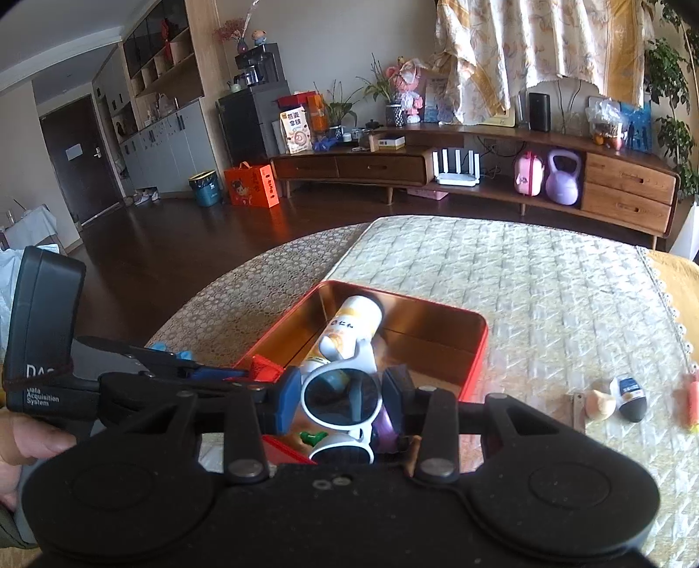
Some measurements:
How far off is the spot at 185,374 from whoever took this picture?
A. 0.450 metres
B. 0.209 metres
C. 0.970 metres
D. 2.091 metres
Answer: B. 0.209 metres
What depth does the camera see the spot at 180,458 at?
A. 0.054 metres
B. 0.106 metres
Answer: A. 0.054 metres
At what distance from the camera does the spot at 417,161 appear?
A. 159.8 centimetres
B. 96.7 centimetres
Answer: A. 159.8 centimetres
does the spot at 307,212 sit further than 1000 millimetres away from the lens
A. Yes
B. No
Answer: A. Yes
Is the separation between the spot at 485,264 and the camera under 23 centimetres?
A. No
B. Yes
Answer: A. No
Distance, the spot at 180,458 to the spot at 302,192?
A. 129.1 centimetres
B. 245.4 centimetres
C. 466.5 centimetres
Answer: B. 245.4 centimetres
